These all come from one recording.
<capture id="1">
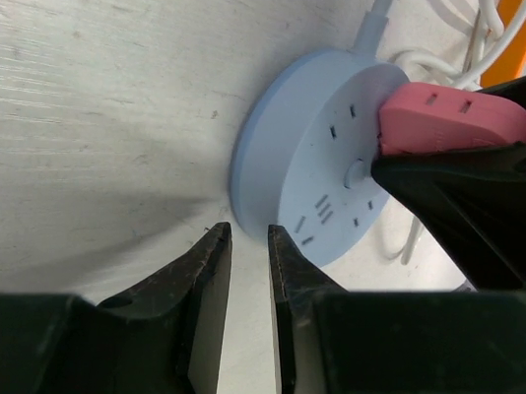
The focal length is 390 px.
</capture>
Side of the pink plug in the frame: right.
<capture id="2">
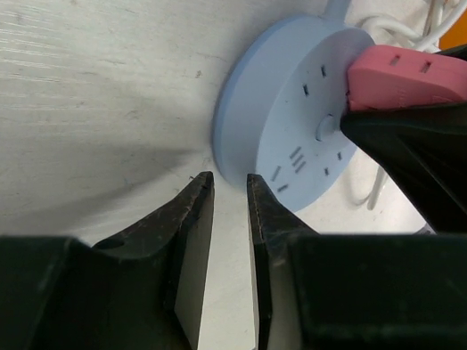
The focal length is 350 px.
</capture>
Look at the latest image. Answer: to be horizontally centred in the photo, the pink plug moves left.
